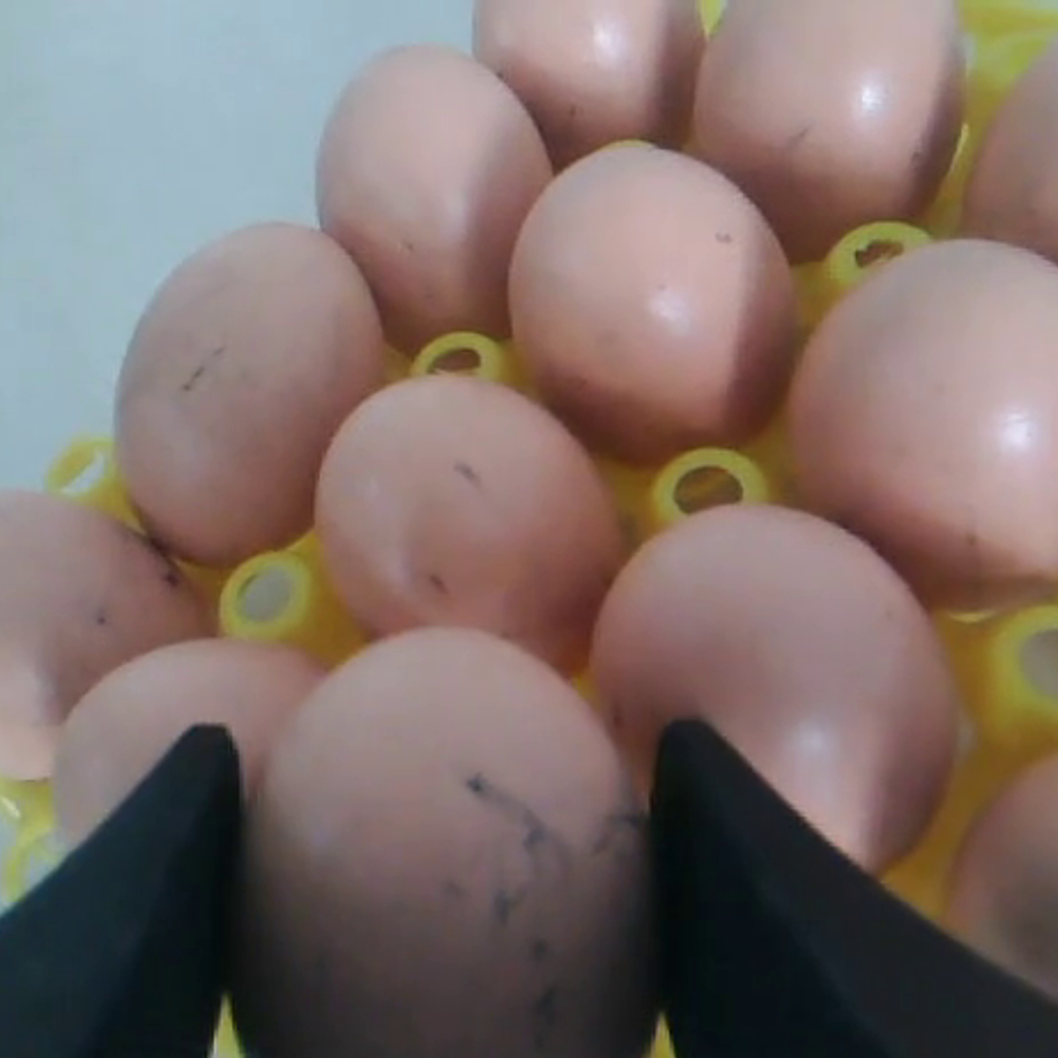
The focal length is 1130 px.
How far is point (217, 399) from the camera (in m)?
0.172
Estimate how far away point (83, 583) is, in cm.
17.7
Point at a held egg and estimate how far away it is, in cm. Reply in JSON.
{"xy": [447, 900], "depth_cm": 8.9}
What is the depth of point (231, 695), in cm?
14.6
